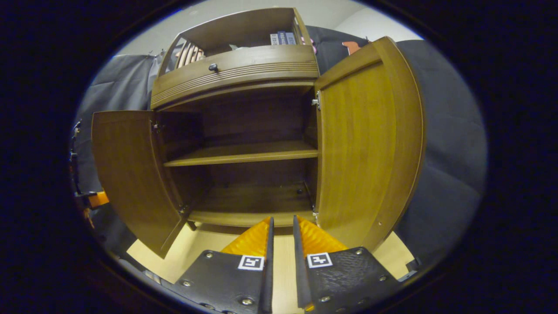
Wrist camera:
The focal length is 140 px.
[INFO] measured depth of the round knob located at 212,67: 25.9cm
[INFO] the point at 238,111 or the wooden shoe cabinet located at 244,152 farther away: The point at 238,111
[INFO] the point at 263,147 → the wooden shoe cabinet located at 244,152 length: 9.0cm
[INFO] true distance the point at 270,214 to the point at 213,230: 29.7cm
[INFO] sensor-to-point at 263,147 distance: 51.4cm
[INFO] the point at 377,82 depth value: 11.1cm
